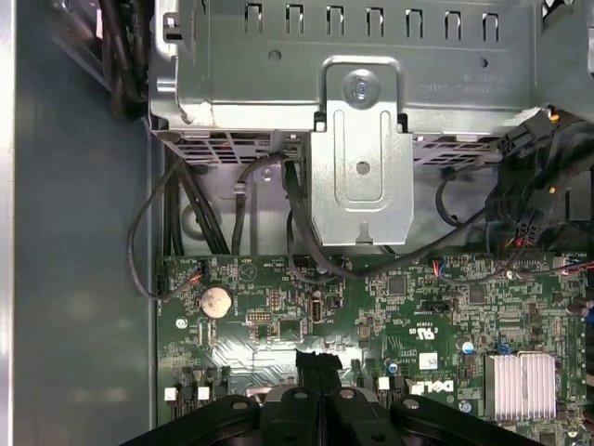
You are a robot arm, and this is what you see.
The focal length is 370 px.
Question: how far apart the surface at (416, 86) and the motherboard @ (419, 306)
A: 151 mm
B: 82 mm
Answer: A

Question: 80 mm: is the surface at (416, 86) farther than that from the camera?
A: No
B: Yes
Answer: B

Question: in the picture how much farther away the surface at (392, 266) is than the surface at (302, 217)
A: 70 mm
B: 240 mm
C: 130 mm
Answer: A

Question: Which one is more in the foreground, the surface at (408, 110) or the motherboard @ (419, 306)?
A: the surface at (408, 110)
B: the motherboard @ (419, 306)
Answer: A

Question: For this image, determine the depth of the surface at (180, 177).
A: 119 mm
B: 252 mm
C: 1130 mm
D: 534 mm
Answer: B

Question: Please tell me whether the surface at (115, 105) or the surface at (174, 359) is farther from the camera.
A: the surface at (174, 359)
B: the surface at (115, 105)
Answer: A

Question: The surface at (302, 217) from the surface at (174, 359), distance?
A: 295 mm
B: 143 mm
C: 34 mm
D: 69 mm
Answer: B

